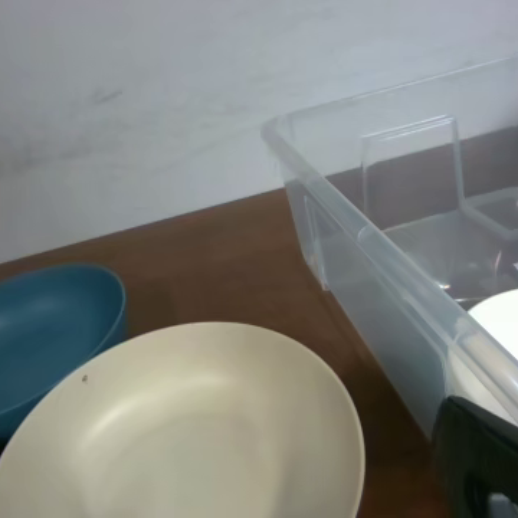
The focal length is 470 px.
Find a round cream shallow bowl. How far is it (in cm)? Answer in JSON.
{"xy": [200, 426], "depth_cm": 31.5}
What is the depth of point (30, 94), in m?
0.536
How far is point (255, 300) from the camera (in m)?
0.429
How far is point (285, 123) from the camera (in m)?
0.422
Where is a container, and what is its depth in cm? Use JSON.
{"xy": [478, 177], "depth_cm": 46.7}
